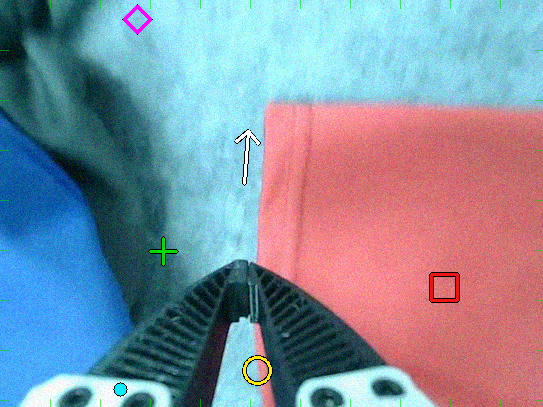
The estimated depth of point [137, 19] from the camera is 6.2 in.
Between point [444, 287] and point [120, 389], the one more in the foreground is point [120, 389].
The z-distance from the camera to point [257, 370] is 7.3 in.
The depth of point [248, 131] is 6.4 in.
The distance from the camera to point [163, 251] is 6.9 in.
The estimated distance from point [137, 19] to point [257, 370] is 6.5 in.
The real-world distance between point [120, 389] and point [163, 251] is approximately 4.2 in.
